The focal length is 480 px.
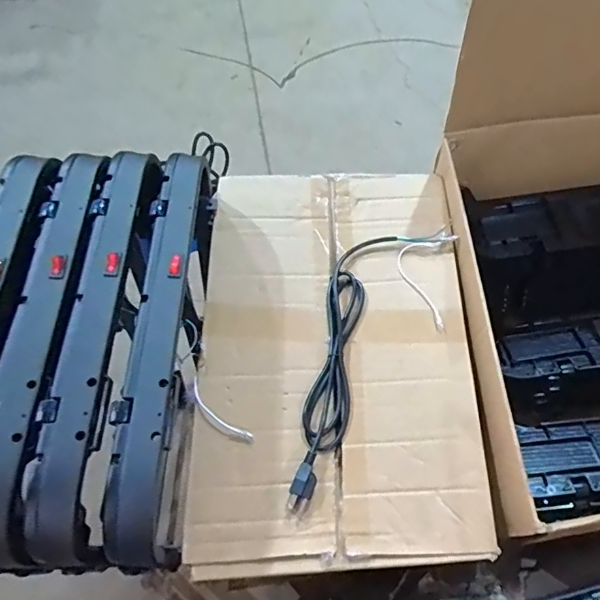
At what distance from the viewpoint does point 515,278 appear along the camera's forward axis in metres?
0.779

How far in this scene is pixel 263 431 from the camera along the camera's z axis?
23.15 inches

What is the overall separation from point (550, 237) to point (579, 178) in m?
0.148

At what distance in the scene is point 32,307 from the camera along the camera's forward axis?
1.799 ft

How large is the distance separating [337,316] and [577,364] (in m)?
0.380

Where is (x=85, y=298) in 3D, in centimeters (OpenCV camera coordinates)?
(-22.0, -0.1, 54.3)

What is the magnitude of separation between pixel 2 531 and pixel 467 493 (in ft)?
1.512

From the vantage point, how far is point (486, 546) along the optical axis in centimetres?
49.1

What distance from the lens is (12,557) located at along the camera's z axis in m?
0.503

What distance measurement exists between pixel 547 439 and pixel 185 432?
1.685 feet

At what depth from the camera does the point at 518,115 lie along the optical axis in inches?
26.51

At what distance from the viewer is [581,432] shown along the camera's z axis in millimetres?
679

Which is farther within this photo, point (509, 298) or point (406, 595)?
point (509, 298)

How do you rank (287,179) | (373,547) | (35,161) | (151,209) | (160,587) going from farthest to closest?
(160,587) → (287,179) → (35,161) → (151,209) → (373,547)

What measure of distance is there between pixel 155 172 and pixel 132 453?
32.7 centimetres

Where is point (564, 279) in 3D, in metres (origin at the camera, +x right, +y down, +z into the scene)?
(0.448, -0.034, 0.768)

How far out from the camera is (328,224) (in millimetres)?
716

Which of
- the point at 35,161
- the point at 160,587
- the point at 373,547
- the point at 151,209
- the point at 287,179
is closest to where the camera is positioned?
the point at 373,547

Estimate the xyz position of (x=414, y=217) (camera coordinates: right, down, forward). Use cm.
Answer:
(17.2, -12.0, 70.0)

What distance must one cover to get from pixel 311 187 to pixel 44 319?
392mm

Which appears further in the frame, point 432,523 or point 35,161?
point 35,161

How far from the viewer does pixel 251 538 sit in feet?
1.739

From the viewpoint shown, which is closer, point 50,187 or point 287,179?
point 50,187
